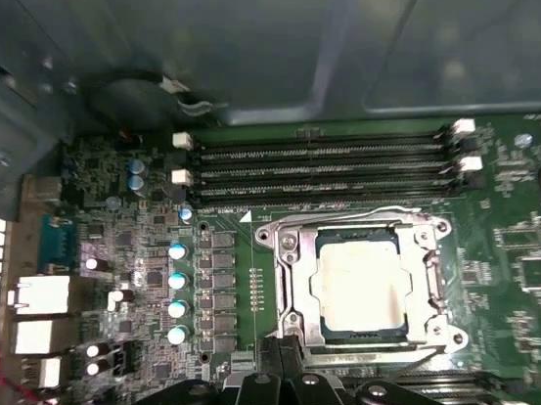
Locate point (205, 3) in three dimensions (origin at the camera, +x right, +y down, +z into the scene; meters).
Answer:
(-0.022, -0.069, 0.133)

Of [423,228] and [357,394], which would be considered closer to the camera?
[357,394]

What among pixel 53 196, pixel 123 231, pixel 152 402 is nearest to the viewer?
pixel 152 402

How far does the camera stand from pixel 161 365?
0.193m

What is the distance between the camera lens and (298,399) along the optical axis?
0.099m

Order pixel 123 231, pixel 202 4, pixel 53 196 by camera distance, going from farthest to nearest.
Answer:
1. pixel 123 231
2. pixel 53 196
3. pixel 202 4

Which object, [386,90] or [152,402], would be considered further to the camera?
[386,90]

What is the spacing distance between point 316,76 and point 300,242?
0.082 metres

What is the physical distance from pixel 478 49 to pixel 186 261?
16.9 cm

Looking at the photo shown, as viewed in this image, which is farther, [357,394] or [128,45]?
[128,45]

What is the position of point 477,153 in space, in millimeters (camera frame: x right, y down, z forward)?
(116, -28, 220)

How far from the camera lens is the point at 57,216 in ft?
0.677

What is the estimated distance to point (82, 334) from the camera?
196 mm

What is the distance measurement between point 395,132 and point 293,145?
0.059 metres

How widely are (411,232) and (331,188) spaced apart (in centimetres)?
4.7

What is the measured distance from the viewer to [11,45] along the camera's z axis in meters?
0.134

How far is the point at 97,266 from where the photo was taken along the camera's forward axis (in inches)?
7.63

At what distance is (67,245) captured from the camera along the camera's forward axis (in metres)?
0.202

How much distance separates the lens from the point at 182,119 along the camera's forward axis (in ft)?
0.697

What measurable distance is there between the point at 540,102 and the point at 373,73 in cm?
10.9

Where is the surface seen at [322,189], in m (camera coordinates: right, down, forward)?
(0.028, -0.007, 0.213)

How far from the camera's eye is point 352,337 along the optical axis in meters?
0.194

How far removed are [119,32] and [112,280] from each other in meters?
0.124
